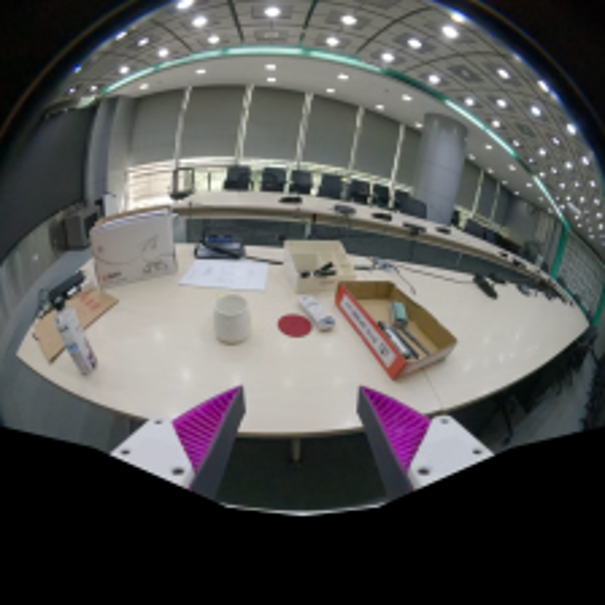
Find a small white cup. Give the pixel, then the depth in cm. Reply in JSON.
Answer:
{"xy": [233, 320], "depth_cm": 49.8}

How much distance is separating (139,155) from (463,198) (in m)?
8.832

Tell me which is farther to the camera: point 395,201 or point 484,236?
point 395,201

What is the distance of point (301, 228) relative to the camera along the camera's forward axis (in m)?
2.548

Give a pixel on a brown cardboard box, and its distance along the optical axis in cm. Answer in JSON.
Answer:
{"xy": [398, 328], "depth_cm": 67.0}

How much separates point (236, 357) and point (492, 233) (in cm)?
492.2

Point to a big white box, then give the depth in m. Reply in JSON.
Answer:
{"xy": [130, 244], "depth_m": 0.600}

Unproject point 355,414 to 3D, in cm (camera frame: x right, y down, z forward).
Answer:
(10.0, 22.2, 41.6)

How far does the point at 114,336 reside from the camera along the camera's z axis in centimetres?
46.1

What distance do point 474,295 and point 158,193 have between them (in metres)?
5.640

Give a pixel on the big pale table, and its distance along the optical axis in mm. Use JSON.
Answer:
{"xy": [163, 357], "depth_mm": 452}

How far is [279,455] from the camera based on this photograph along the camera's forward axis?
113.0 cm

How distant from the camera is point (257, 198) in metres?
2.210

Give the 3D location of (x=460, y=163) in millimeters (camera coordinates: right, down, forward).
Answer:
(3045, -2681, 3181)

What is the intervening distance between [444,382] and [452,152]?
4662 mm

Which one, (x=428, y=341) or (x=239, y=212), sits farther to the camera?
(x=239, y=212)

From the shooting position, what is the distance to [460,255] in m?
2.550

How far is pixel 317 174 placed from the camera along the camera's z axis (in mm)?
4950

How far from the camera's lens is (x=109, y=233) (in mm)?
531

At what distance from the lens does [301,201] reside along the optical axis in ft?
6.939

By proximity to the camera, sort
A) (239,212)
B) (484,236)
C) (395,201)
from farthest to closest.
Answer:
1. (395,201)
2. (484,236)
3. (239,212)

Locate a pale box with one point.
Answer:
[320, 263]
